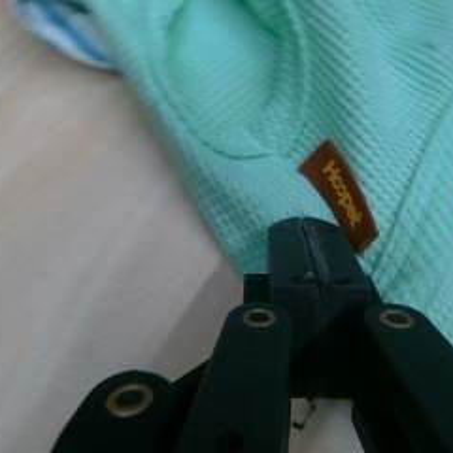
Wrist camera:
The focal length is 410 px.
(1) Assuming the cloth near <440, 83> stays put, should the small brown label near <325, 168> be carried down or up in the picture to reach it?
Solution: up
(2) When the cloth near <440, 83> is moved to the small brown label near <325, 168>, does it go right or left in the photo?
Solution: left
